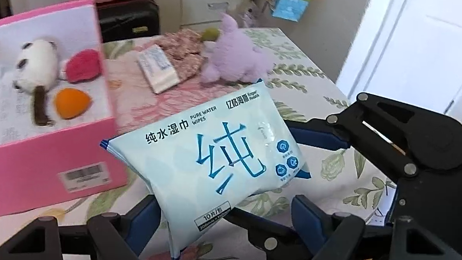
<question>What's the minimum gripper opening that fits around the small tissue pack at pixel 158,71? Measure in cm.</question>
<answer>It measures about 4.4 cm.</answer>
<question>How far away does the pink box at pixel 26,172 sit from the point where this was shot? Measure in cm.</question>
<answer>The depth is 23.1 cm.</answer>
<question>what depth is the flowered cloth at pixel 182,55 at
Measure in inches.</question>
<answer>Maybe 17.7 in.</answer>
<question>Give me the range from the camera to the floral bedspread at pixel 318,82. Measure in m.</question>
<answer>About 0.506 m from the camera.</answer>
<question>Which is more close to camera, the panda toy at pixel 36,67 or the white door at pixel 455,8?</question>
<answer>The panda toy, by the look of it.</answer>
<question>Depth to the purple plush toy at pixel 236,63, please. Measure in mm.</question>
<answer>The purple plush toy at pixel 236,63 sits about 425 mm away.</answer>
